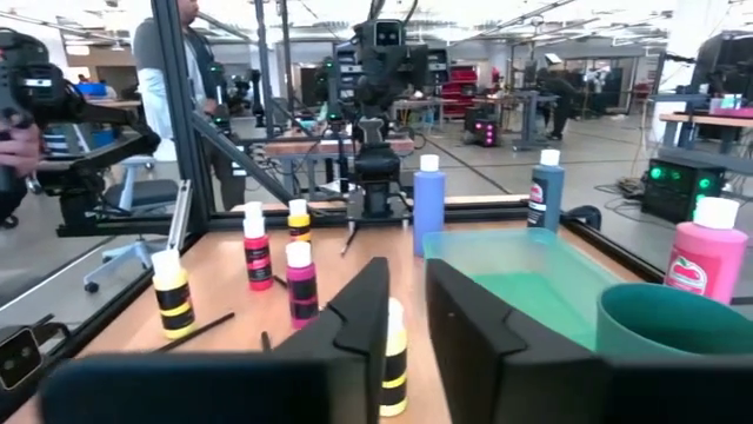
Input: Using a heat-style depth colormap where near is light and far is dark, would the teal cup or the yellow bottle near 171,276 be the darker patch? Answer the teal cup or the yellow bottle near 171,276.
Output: The yellow bottle
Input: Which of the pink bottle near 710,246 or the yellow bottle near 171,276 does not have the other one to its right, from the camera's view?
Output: The pink bottle
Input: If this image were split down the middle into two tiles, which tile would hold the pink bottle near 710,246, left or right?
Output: Right
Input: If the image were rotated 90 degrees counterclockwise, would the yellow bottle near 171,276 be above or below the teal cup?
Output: Below
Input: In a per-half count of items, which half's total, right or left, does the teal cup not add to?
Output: Left
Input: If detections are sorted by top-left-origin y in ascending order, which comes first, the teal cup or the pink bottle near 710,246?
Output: The pink bottle
